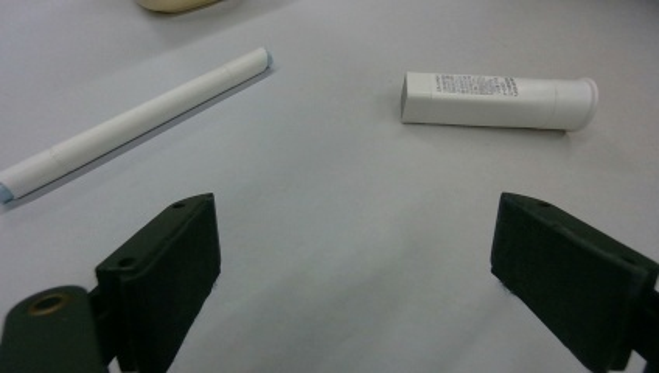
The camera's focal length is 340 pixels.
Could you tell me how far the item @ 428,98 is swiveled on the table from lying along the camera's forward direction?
85 degrees
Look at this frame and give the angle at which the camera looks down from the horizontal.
55 degrees
